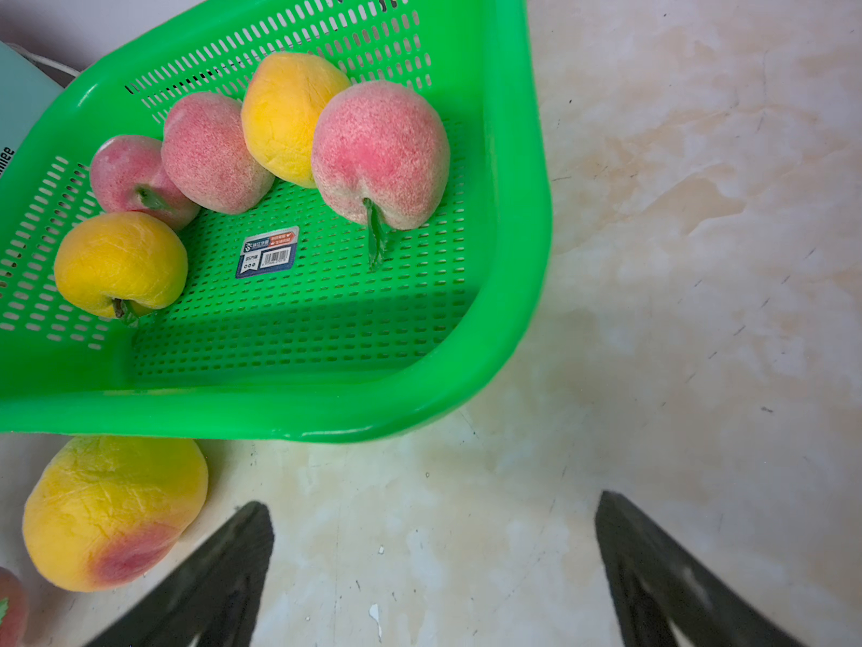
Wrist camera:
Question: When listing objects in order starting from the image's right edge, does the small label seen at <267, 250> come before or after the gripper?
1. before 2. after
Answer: 2.

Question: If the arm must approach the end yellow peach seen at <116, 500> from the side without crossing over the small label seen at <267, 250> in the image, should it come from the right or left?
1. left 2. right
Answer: 1.

